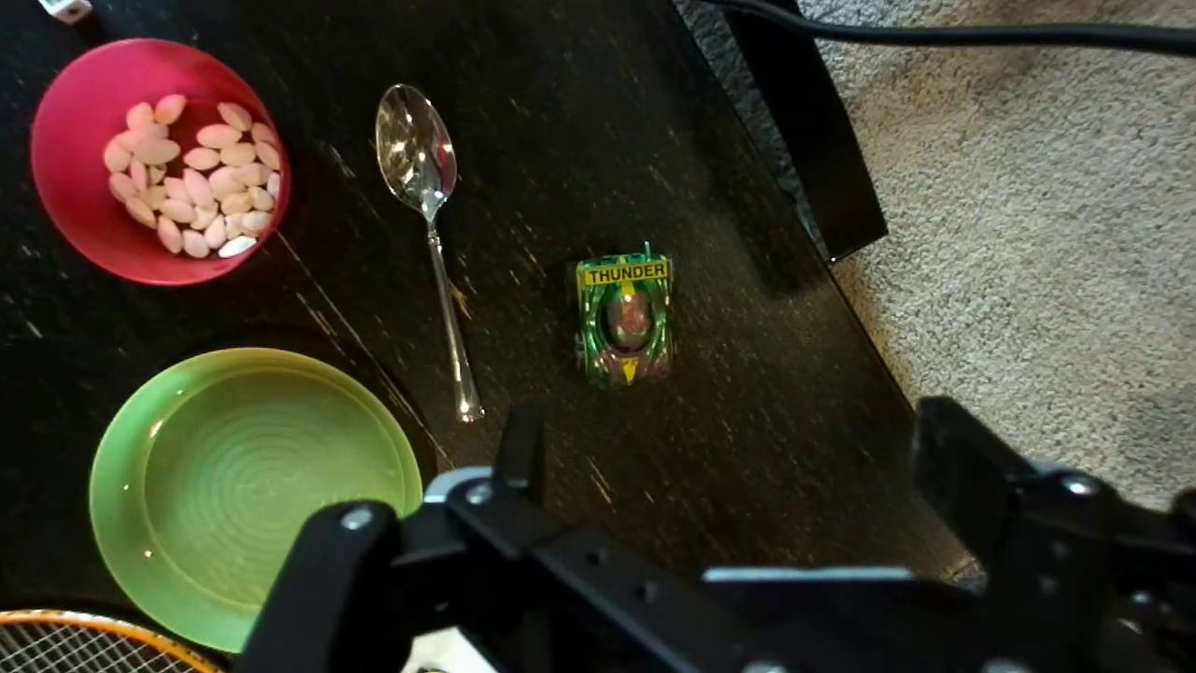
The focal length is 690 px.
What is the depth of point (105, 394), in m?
0.402
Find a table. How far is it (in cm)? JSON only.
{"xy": [766, 383], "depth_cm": 43.9}
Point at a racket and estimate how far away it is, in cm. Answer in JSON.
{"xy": [94, 625], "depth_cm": 40.8}
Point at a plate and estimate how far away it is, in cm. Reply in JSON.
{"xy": [253, 467], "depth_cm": 41.3}
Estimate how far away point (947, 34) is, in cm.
33.7
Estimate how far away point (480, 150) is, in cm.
40.4
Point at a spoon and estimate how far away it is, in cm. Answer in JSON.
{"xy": [446, 290], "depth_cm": 40.8}
